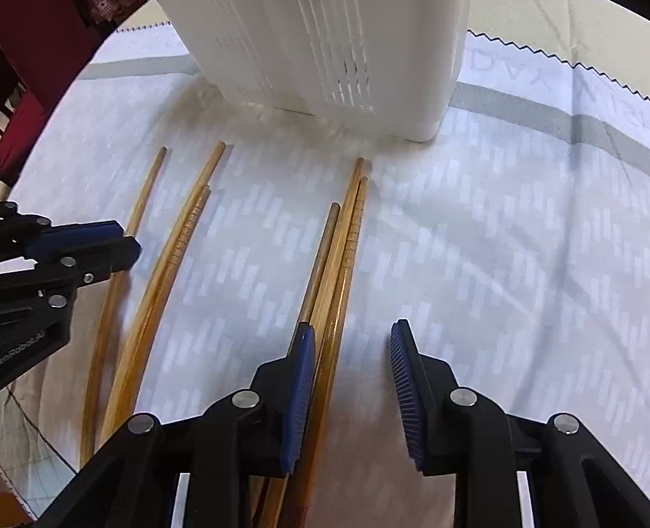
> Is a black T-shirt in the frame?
no
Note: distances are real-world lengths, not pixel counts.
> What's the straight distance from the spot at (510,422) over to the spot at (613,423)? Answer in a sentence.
I'd say 0.094 m.
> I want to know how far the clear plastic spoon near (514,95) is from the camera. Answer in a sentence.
I can't tell, because I don't see any clear plastic spoon.
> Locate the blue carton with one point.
I can't spot any blue carton.
